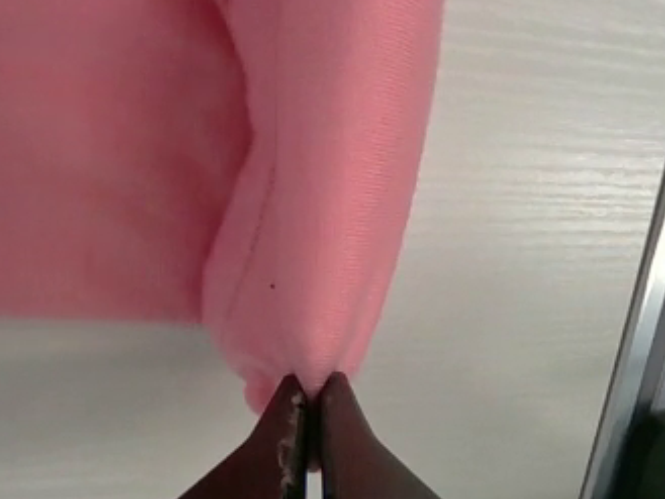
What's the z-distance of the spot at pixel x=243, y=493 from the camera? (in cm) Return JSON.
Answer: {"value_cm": 9.0}
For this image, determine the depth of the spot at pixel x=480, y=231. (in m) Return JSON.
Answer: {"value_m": 0.222}
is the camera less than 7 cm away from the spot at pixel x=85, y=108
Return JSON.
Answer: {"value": false}
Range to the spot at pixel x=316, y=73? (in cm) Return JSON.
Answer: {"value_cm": 14.7}
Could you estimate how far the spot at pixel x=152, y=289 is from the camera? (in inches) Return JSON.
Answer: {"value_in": 7.4}
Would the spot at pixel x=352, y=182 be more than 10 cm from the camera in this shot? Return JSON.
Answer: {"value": true}
